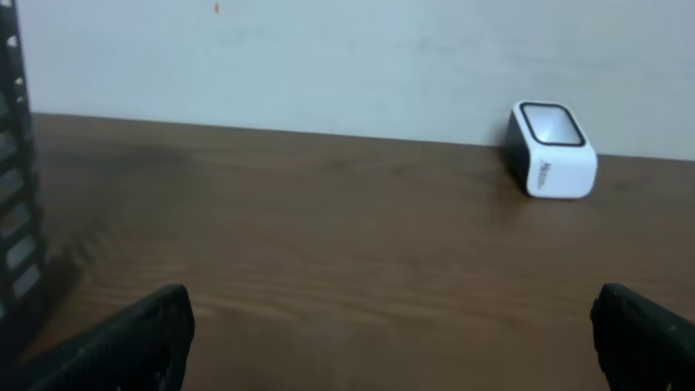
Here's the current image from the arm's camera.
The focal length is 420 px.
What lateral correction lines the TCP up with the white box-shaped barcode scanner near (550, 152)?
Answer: 0.190 m right.
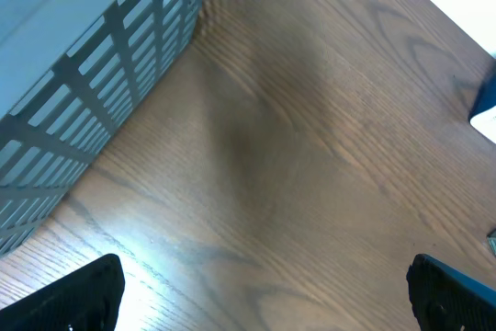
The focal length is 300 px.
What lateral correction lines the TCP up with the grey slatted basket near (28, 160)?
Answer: 0.145 m left.
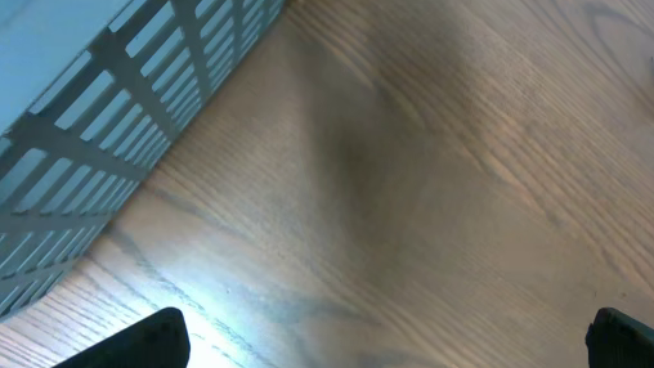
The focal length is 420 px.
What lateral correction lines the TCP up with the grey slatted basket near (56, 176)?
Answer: 0.145 m left.
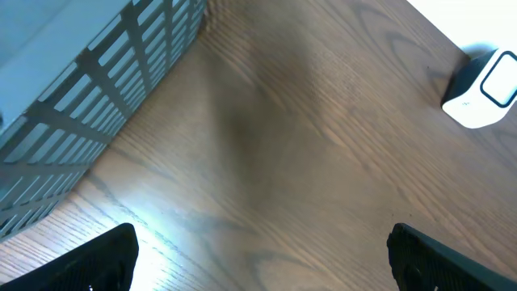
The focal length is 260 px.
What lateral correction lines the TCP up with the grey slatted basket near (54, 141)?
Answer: 0.145 m left.
